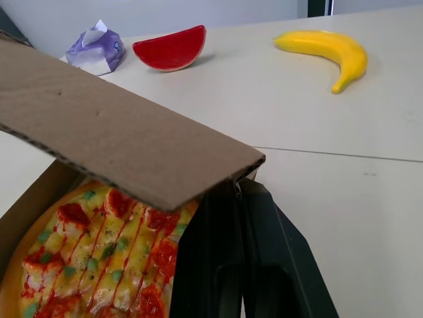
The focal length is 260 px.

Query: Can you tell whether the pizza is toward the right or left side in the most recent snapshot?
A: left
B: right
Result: A
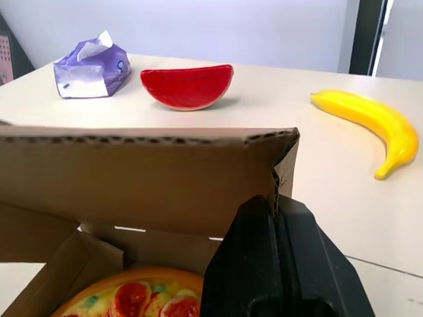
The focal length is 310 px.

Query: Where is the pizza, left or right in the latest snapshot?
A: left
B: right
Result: A
